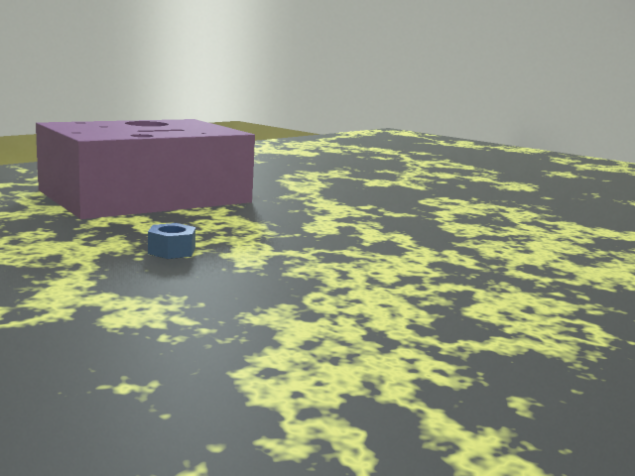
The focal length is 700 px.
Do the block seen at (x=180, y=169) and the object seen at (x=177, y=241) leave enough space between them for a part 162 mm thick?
No
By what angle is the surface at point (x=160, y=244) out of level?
90 deg
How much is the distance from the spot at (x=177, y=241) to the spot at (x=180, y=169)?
148 mm
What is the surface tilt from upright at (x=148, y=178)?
0 deg
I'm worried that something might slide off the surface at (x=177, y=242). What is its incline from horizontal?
90 deg
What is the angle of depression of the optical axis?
16 deg
